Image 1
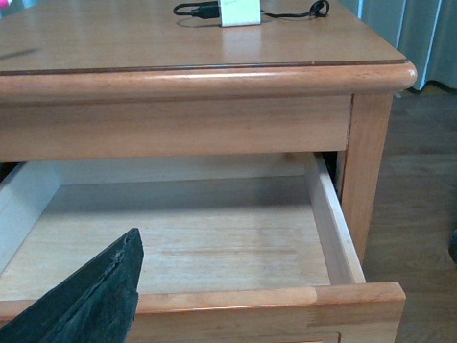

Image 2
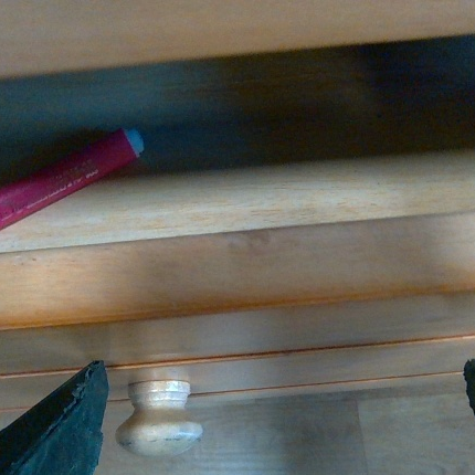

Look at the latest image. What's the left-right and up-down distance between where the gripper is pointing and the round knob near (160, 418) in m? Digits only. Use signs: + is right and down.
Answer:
(-0.03, 0.02)
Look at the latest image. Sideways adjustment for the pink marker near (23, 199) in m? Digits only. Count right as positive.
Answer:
-0.10
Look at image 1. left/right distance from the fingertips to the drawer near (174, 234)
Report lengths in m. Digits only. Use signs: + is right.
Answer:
-0.11
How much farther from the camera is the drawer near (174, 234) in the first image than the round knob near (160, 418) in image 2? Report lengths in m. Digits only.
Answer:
0.32
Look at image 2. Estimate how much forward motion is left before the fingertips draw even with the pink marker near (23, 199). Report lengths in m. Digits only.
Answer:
0.10
